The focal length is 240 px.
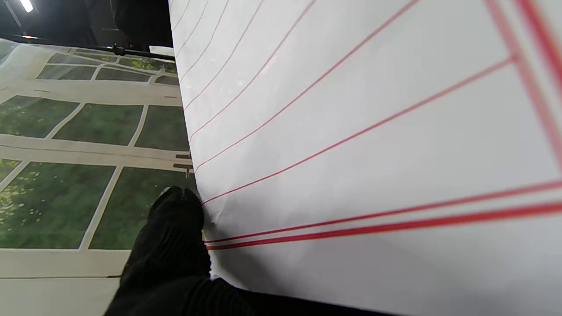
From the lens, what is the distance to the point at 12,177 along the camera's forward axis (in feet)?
1.480

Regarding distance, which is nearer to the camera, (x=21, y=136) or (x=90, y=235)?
(x=90, y=235)

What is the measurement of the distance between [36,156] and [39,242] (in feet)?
0.734

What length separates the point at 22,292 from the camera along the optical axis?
1.074 feet

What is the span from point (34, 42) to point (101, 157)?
0.740 metres

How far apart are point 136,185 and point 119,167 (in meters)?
0.069

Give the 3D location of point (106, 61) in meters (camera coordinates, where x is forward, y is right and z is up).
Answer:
(0.863, -0.607, 0.387)

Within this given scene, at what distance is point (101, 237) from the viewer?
40.9 cm

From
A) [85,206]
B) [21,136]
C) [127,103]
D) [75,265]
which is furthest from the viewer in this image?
[127,103]

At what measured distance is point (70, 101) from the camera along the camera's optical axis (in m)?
0.653

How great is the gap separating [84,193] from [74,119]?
26.3 cm

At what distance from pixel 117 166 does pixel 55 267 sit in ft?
0.732

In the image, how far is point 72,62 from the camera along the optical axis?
0.809 meters

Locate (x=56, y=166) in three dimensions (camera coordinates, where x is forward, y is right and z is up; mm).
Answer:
(491, -451, 4)

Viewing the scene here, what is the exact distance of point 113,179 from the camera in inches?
19.58

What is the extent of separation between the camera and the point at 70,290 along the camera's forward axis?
345 mm

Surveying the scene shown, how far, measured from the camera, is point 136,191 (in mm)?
488

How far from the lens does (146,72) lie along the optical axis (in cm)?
85.6

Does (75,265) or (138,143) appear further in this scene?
(138,143)

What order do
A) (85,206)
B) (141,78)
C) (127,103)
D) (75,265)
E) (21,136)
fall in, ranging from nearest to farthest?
1. (75,265)
2. (85,206)
3. (21,136)
4. (127,103)
5. (141,78)

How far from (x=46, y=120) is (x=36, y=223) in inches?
12.62

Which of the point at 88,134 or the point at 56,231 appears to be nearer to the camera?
the point at 56,231

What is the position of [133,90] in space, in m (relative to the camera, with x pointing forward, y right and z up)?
(0.757, -0.446, 0.246)
